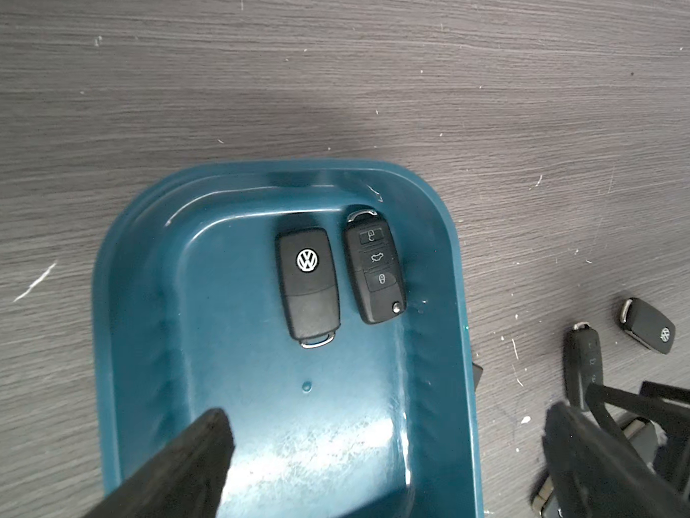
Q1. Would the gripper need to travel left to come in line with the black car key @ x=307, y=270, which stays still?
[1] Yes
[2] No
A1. 1

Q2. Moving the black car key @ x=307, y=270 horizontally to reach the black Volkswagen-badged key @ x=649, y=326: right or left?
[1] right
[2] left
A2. 1

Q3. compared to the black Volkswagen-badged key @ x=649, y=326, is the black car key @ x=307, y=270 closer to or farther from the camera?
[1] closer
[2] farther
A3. 1

